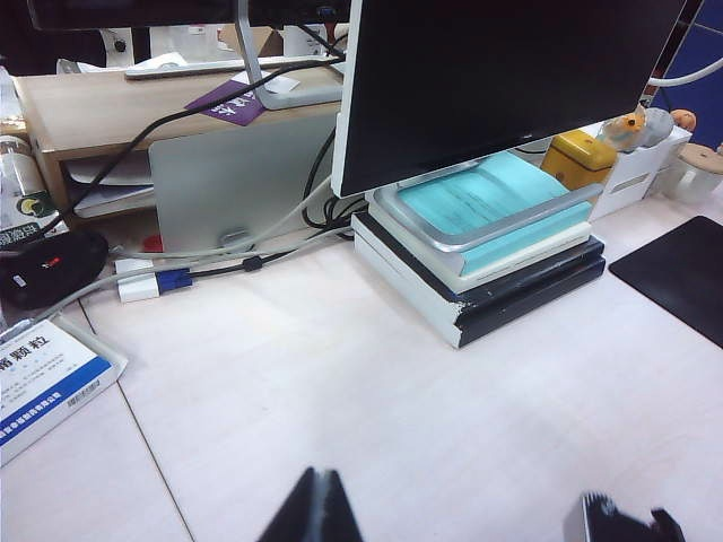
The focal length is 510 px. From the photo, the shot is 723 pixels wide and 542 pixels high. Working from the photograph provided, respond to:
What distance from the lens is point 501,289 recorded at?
0.602 m

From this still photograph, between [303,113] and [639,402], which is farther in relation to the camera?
[303,113]

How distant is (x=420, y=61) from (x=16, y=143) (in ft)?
1.755

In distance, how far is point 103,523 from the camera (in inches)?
15.42

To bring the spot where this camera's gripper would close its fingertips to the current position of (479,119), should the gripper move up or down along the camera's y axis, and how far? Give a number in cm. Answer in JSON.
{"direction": "up", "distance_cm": 19.3}

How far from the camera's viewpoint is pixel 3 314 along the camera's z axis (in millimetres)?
506

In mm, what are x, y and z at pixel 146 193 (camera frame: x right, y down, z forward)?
(-263, -92, 603)

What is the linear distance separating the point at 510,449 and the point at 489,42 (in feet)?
1.249

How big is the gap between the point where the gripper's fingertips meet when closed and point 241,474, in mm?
381

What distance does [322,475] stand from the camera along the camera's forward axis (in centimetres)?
44.7

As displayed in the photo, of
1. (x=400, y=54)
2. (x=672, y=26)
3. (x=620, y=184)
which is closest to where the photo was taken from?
(x=400, y=54)

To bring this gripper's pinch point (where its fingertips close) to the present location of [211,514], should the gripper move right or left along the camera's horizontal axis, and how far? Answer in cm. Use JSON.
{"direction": "left", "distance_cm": 11.7}

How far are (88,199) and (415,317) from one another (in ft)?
1.292

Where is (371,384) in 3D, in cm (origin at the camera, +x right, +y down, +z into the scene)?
(0.0, 11.6, 52.8)

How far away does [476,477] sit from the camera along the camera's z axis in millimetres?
468

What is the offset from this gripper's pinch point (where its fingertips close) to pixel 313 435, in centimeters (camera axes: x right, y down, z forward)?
(-4.4, 11.3, 38.0)

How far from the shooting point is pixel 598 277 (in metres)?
0.724

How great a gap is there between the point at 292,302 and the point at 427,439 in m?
0.224

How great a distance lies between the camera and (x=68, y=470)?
0.418m

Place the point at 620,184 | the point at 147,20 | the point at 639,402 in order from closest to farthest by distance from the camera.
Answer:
the point at 639,402 < the point at 147,20 < the point at 620,184

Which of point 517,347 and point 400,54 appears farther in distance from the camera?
point 517,347

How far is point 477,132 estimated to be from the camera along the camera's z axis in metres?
0.531

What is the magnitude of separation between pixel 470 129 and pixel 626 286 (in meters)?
0.370

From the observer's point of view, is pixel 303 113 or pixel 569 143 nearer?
pixel 303 113

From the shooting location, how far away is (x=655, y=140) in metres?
0.806

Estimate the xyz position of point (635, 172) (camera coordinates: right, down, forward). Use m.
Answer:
(0.427, -0.162, 0.834)

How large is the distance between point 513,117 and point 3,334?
0.553 m
